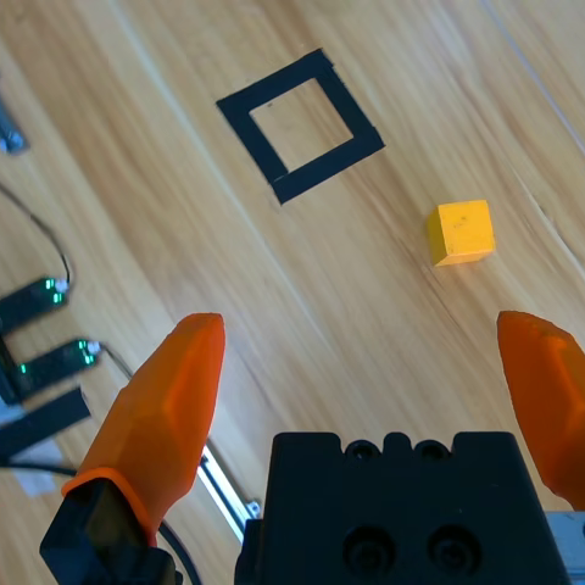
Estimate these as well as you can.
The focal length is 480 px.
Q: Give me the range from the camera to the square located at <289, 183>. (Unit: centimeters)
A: About 38.8 centimeters
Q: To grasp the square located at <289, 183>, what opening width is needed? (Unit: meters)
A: About 0.099 meters
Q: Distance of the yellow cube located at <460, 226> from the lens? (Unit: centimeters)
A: About 35.9 centimeters
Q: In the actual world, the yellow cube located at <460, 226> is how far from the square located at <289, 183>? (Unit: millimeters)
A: About 140 millimeters
